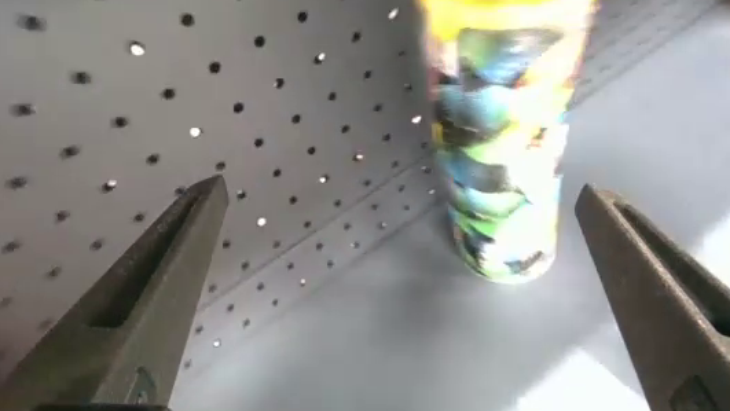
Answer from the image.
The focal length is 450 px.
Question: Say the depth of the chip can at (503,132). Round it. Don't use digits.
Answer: nine inches

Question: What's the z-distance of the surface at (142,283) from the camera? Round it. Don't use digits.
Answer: four inches

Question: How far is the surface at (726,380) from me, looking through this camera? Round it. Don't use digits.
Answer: three inches

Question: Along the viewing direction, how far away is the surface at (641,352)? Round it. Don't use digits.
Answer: four inches

